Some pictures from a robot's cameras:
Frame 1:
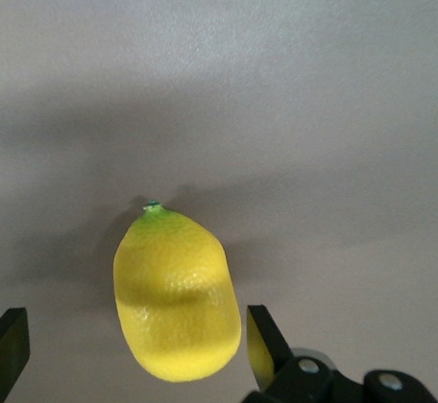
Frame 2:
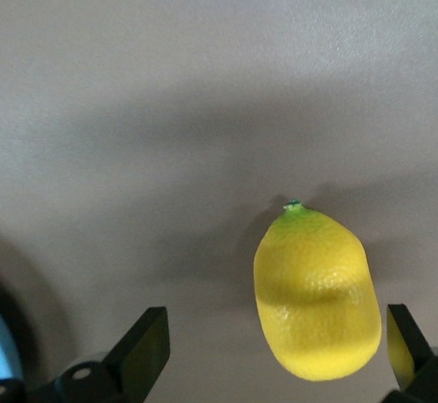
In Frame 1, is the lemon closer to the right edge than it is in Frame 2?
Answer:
No
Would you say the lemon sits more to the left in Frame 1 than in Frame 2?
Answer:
Yes
